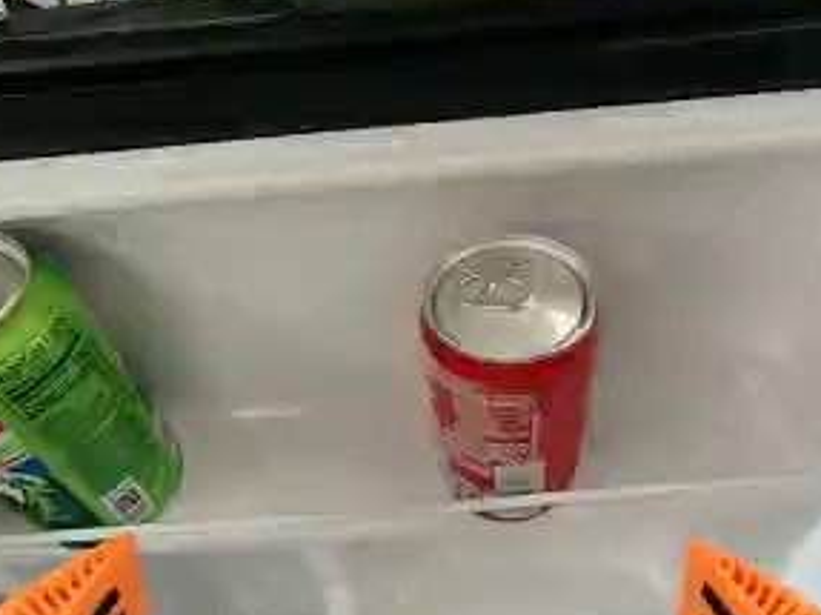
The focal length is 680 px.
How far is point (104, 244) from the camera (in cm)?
23.0
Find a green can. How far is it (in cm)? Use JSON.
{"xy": [12, 393], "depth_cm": 20.1}
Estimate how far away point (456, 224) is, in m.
0.224
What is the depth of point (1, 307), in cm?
20.2
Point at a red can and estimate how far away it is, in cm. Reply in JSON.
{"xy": [510, 376], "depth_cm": 19.9}
